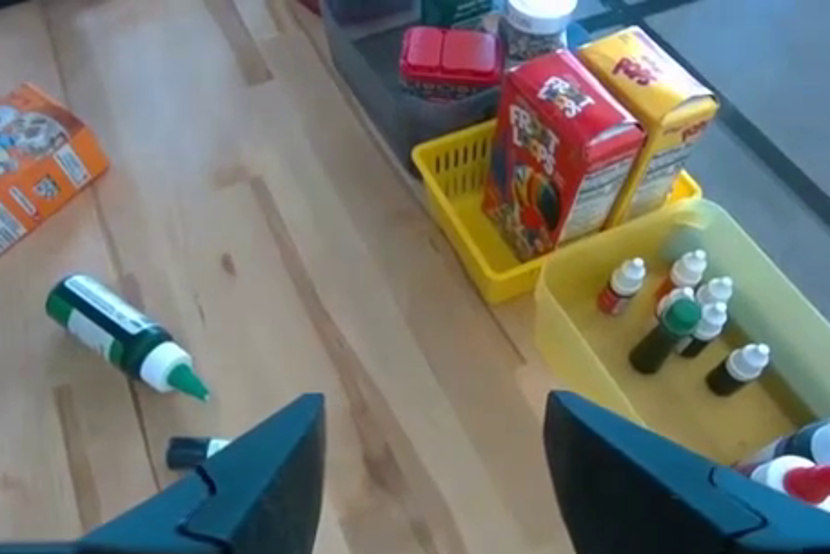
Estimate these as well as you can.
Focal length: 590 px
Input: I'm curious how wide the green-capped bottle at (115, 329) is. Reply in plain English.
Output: Edge to edge, the green-capped bottle at (115, 329) spans 3.3 centimetres.
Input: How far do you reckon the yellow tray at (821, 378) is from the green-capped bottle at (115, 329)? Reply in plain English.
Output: As the crow flies, the yellow tray at (821, 378) to the green-capped bottle at (115, 329) is 40.1 centimetres.
